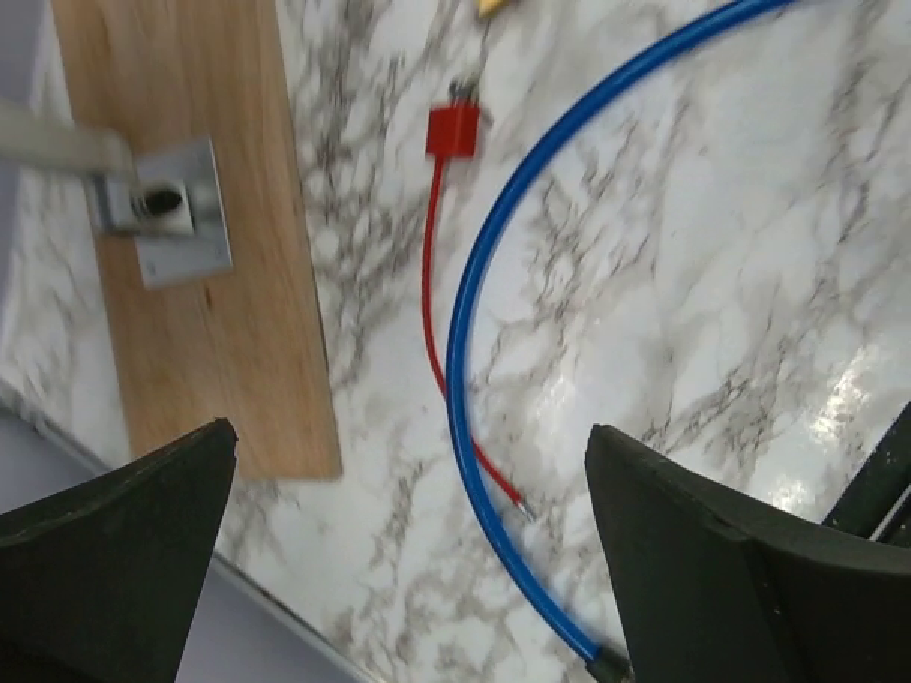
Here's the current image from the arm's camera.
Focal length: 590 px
Query: How far forward of the tool tip is the wooden board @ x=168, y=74, along the tool axis, in mm?
Result: 385
Query: Camera view: the wooden board left or right of the gripper?
Result: left
